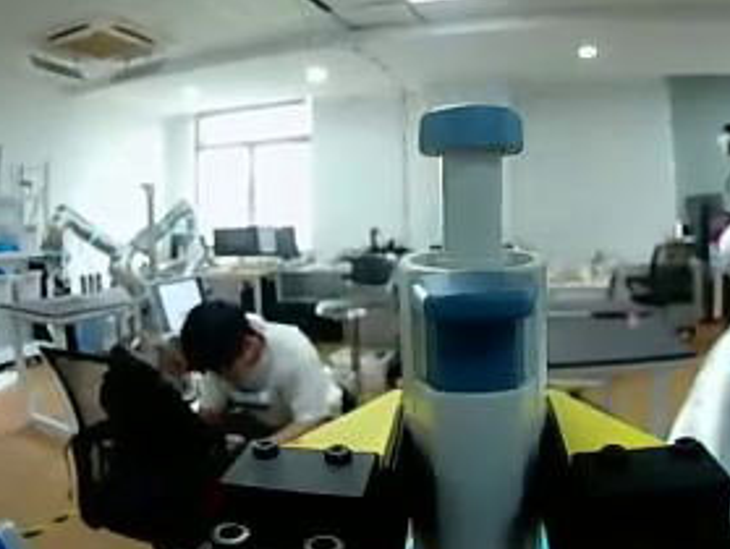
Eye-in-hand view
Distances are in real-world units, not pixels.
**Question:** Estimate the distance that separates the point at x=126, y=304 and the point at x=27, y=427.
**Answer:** 3.6 feet

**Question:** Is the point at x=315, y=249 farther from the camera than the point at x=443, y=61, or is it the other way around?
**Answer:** the point at x=315, y=249

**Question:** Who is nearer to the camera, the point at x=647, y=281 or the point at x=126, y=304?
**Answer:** the point at x=126, y=304

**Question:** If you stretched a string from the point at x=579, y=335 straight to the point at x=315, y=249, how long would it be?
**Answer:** 13.2 feet

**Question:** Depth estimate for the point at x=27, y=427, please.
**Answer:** 9.7 feet

